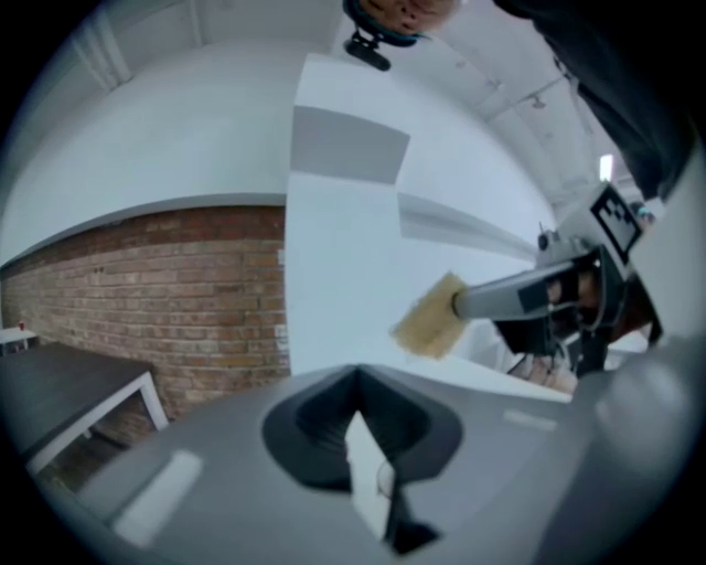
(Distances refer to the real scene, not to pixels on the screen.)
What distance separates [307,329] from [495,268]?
147.8cm

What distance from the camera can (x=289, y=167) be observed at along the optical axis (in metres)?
0.508

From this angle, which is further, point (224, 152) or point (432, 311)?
point (224, 152)

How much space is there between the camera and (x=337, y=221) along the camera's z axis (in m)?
0.515

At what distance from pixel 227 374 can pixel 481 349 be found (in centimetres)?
155.0

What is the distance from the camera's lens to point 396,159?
0.507m

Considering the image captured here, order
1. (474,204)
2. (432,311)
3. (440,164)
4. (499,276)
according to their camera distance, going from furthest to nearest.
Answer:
(499,276) > (474,204) > (440,164) > (432,311)

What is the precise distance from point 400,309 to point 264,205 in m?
0.675

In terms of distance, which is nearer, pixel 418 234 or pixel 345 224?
pixel 345 224

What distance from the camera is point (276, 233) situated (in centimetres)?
61.9

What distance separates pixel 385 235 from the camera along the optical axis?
0.567 meters

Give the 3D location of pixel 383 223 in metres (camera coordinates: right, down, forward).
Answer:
(0.105, -0.210, 0.566)

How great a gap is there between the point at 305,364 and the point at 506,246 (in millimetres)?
1861

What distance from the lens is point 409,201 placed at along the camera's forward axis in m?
0.693

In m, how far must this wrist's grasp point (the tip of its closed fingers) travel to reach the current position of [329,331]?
0.411

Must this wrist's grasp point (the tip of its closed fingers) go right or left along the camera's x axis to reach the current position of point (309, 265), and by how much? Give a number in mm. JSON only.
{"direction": "left", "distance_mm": 141}

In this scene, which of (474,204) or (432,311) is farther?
(474,204)

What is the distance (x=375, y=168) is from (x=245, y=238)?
0.560m

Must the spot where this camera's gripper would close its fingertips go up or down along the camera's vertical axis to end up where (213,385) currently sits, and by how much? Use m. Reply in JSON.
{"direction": "down", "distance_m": 0.380}

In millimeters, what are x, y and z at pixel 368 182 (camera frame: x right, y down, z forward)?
(56, -367, 555)

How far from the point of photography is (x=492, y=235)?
1107 millimetres

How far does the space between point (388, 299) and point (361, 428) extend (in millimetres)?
390

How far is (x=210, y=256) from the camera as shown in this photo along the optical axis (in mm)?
526

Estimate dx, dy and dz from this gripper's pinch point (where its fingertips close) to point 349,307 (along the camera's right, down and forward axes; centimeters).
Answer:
(-2.2, 2.6, 41.1)

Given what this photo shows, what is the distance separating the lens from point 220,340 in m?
0.533

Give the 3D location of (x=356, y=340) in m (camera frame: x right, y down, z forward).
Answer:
(0.010, 0.190, 0.525)

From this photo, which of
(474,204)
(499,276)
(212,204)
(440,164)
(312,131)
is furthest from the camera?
(499,276)
